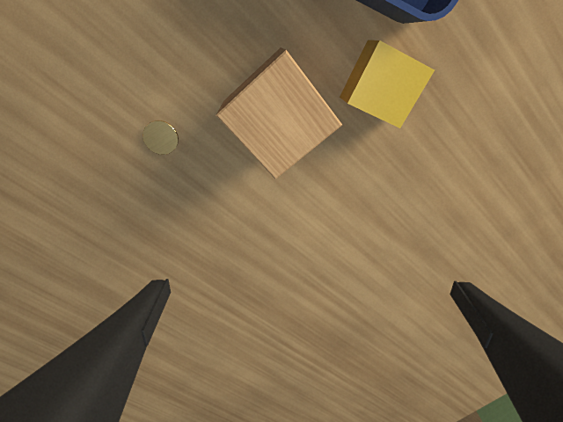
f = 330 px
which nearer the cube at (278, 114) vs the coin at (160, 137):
The cube.
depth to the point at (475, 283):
285 millimetres.
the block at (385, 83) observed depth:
184 millimetres.
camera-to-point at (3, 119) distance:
202 millimetres.
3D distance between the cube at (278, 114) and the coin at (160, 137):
87 millimetres.
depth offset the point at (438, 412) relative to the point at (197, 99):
166 millimetres.
